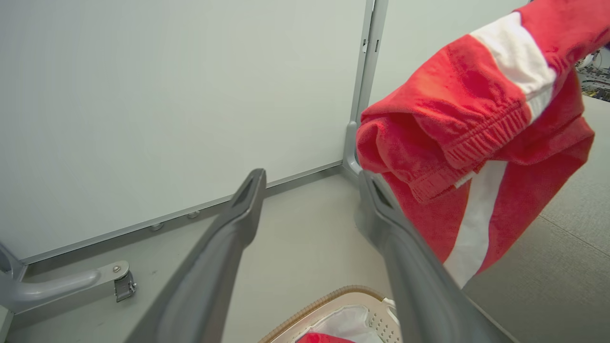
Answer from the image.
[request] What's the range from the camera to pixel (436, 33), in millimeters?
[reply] Approx. 769 millimeters.
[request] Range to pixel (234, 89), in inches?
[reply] Approx. 20.9 inches.
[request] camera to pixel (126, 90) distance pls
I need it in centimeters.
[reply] Approx. 42.3 centimeters.
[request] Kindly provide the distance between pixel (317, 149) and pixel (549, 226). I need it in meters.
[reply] Approx. 0.556 meters.
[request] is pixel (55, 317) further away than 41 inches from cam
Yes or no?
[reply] No.
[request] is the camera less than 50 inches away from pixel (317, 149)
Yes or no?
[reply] Yes.
